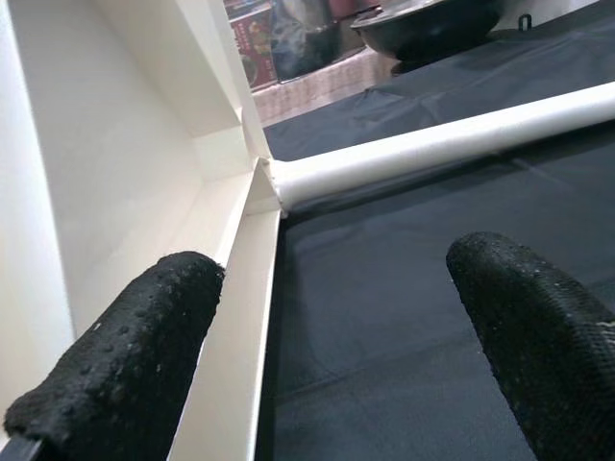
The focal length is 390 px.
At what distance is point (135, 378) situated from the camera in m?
0.060

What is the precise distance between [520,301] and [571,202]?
245 millimetres

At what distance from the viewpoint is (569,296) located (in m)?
0.066

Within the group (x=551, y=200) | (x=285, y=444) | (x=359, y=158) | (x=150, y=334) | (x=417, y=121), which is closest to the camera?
(x=150, y=334)

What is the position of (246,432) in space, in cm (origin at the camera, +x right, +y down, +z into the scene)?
(-3.2, 9.9, 18.8)

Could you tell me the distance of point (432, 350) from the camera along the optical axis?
0.205 metres

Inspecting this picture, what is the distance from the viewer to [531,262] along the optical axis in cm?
7.6

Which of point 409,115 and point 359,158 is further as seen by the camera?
point 409,115

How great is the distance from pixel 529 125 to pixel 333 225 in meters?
0.187

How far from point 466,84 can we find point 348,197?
31.7cm

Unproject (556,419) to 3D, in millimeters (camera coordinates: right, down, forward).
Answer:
(42, 32, 65)

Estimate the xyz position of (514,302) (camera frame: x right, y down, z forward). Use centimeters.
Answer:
(4.0, 1.4, 7.6)

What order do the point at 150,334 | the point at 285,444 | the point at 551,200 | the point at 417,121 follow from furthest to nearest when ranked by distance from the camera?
the point at 417,121 → the point at 551,200 → the point at 285,444 → the point at 150,334

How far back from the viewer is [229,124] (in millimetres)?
284

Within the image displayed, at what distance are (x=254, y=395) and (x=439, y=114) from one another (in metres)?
0.417

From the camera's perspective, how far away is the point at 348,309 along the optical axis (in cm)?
25.0

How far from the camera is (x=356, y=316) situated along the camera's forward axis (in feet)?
0.798

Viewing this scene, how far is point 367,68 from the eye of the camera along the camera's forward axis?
106.7 cm

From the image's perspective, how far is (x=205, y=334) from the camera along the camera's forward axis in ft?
0.312

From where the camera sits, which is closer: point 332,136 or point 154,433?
point 154,433

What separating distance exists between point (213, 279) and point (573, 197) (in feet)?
0.911

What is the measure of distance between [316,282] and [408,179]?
0.156 meters

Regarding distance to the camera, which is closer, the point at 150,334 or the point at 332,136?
the point at 150,334
